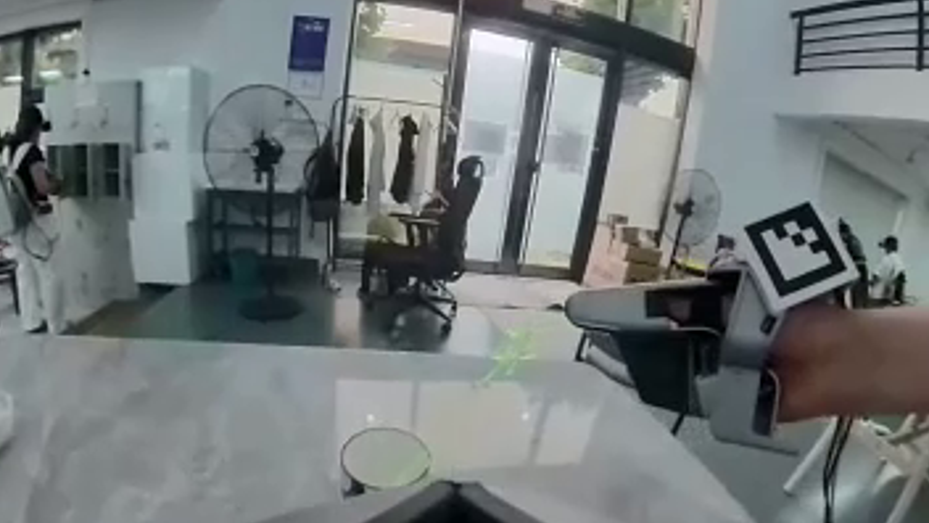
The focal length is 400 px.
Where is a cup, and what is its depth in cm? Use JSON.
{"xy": [384, 463], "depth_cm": 32.7}
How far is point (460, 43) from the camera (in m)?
3.247
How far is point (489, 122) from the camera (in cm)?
356.2
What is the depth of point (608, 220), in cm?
387.3
